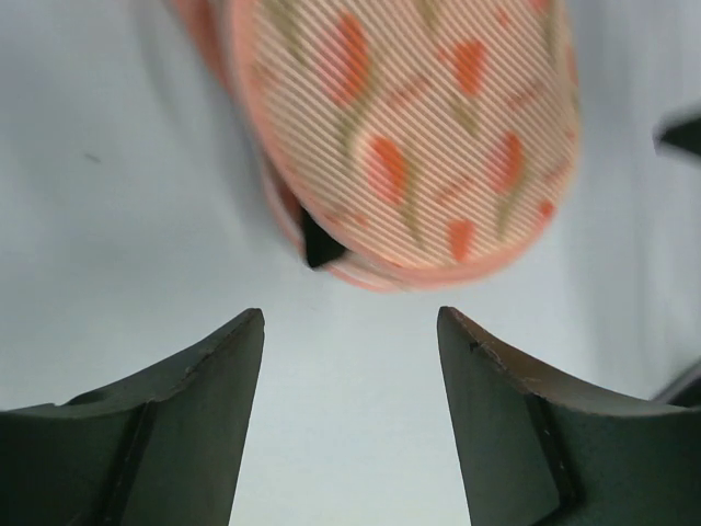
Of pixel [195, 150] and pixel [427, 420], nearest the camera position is pixel [195, 150].
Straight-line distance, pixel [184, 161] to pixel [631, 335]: 38.3 cm.
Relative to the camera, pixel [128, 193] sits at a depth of 16.7 cm.
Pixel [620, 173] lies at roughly 31.7 cm from the camera.
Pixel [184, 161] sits 17.4 cm from the camera.
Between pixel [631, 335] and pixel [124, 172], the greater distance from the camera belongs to pixel [631, 335].
